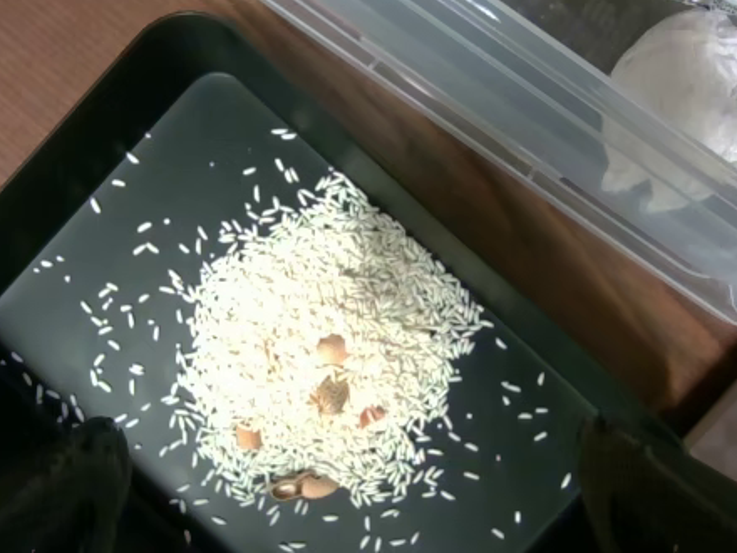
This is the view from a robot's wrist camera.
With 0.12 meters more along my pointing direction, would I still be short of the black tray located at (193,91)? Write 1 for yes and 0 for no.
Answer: 1
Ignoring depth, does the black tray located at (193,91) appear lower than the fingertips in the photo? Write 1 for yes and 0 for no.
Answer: 0
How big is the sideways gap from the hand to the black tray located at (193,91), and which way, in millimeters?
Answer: Left by 67 millimeters
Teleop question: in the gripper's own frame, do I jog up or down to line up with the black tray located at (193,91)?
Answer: Up
